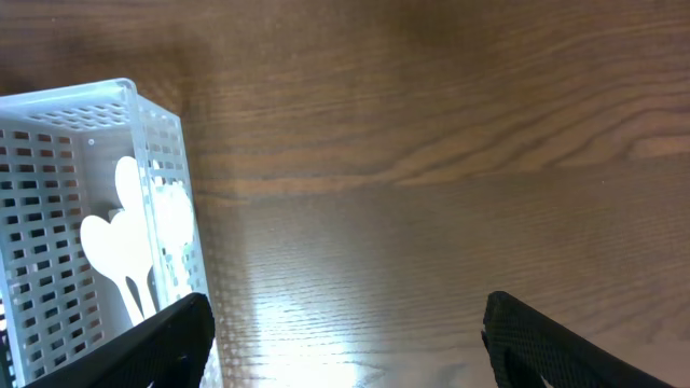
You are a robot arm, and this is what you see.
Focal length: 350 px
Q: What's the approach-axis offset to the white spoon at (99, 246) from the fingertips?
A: approximately 20.1 centimeters
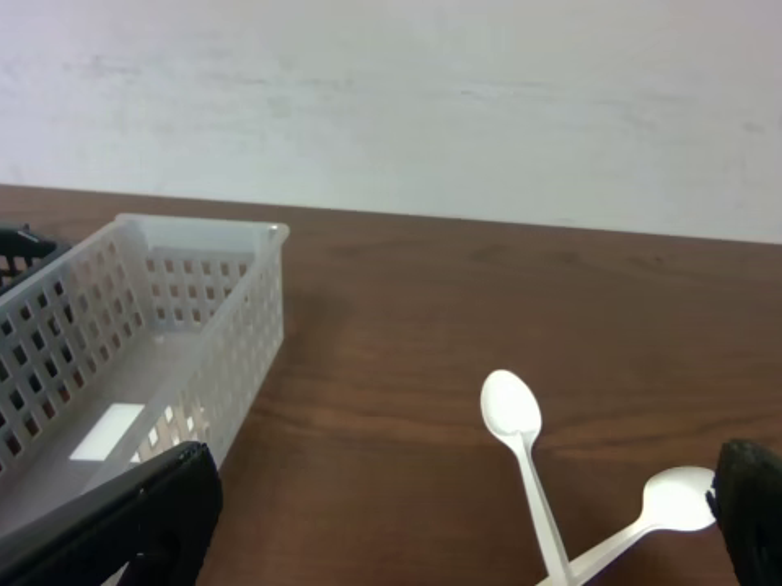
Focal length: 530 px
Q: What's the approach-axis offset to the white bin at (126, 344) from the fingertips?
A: approximately 25.0 centimeters
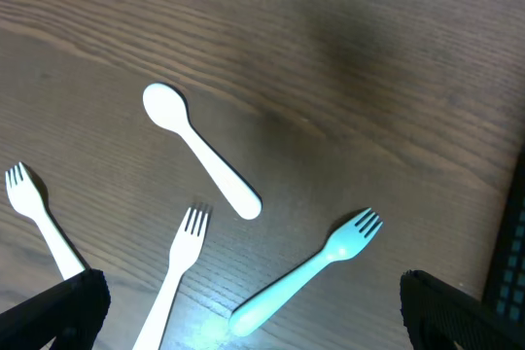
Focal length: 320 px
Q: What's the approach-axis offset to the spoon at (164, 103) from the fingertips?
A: approximately 22.5 centimeters
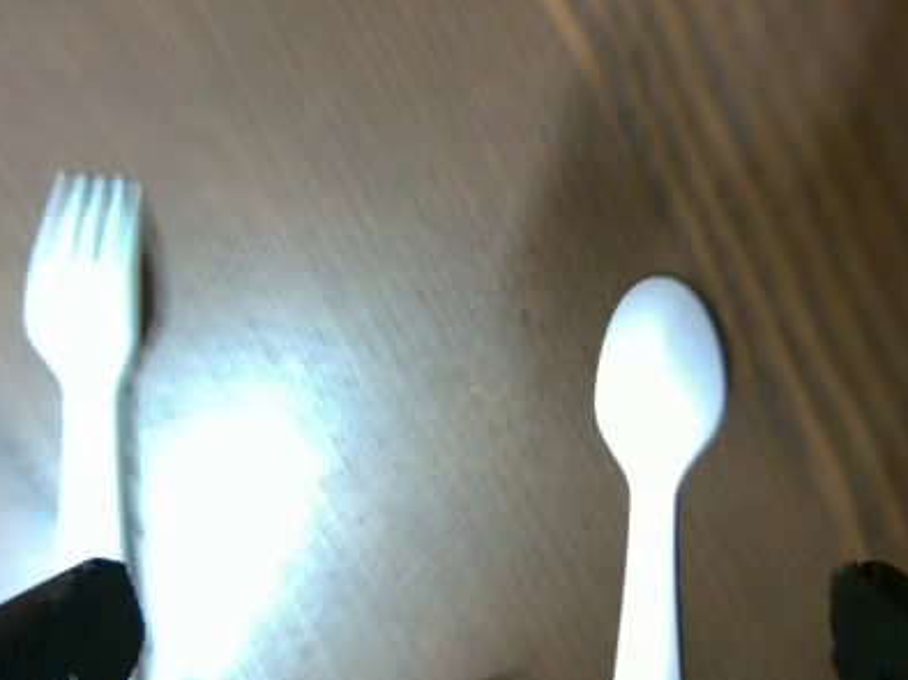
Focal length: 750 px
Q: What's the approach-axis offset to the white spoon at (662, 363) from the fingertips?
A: approximately 10.4 centimeters
